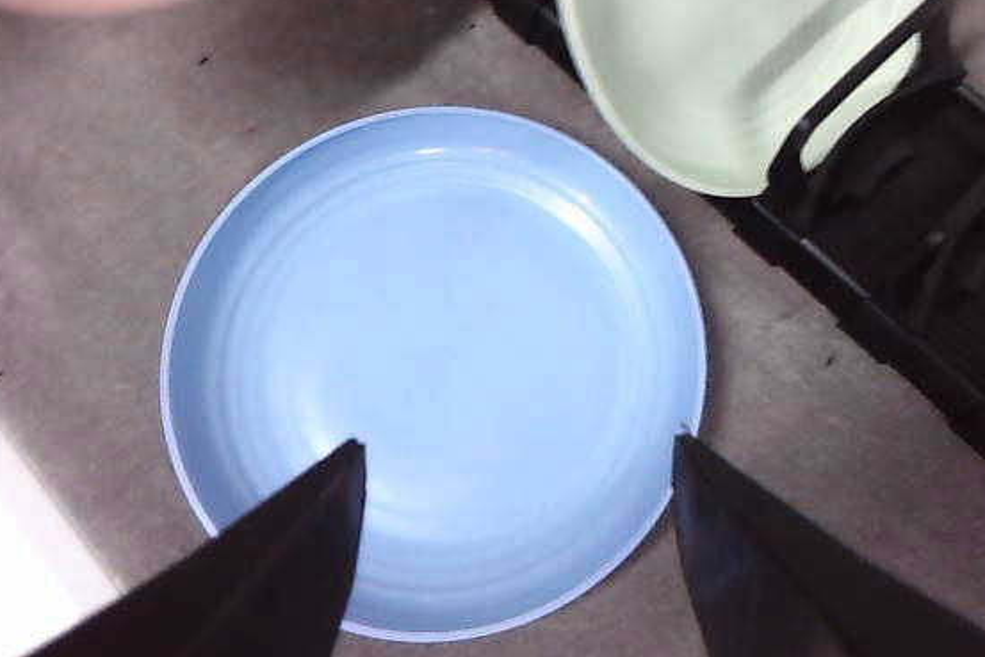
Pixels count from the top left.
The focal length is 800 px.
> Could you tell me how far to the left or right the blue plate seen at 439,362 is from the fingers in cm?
left: 3.0
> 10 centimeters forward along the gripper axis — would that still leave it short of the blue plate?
Yes
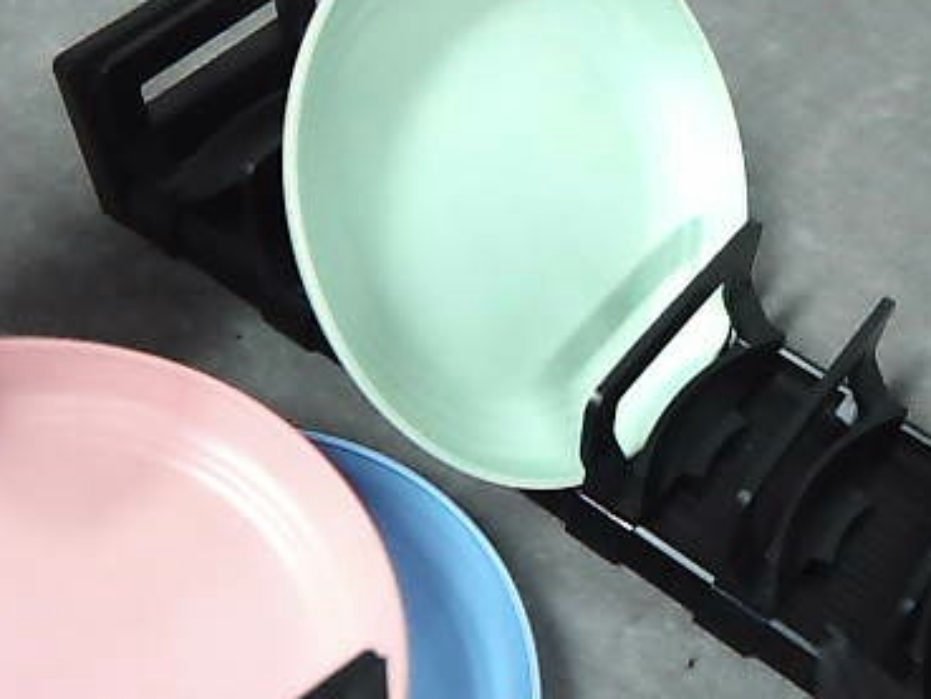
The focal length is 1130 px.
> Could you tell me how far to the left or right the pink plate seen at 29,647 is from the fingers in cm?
left: 15.8
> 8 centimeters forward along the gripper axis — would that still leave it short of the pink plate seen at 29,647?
Yes
